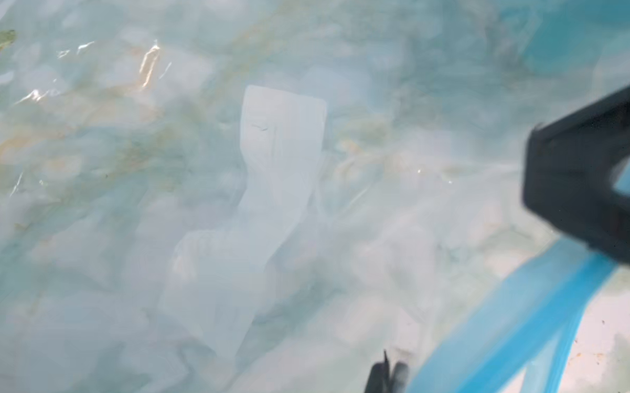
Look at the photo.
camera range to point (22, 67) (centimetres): 31.5
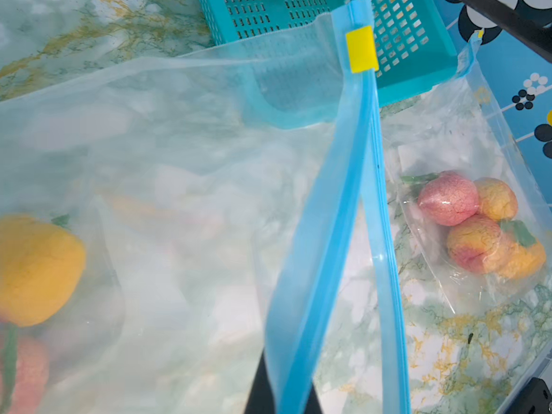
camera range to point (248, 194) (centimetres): 33.7
